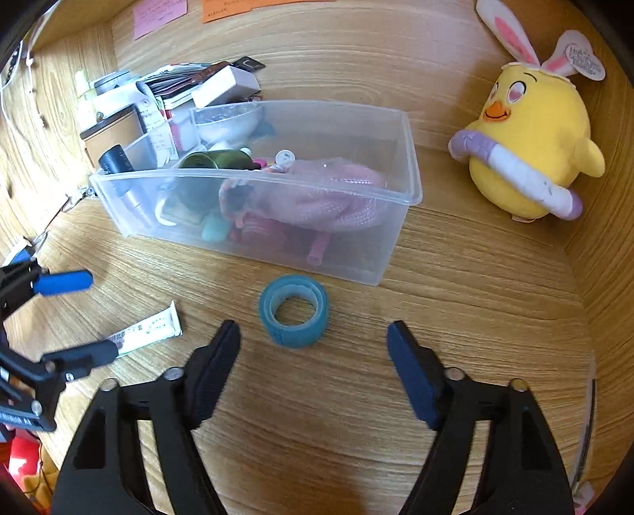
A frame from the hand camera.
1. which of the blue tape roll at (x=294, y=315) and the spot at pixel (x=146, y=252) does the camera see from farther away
spot at pixel (x=146, y=252)
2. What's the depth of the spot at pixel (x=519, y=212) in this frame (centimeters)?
17.2
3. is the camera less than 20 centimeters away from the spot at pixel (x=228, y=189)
Yes.
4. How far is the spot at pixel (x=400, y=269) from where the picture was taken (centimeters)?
16.5
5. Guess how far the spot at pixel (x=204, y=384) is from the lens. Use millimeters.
70
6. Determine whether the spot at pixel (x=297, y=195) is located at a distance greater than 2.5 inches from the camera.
Yes.
